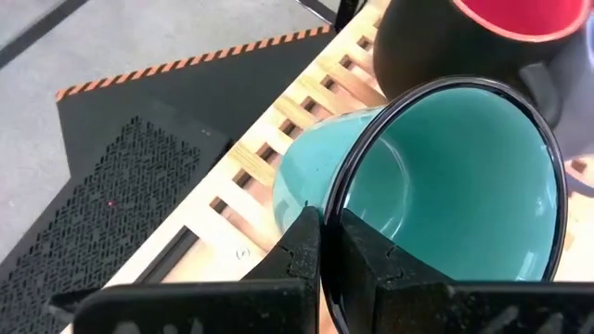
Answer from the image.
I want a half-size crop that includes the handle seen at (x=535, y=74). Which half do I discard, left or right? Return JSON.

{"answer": "left"}

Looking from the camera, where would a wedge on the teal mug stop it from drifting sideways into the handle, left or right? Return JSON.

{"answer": "right"}

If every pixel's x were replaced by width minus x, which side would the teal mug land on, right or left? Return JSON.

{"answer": "left"}

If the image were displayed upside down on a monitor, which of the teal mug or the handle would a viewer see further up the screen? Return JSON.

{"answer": "the teal mug"}

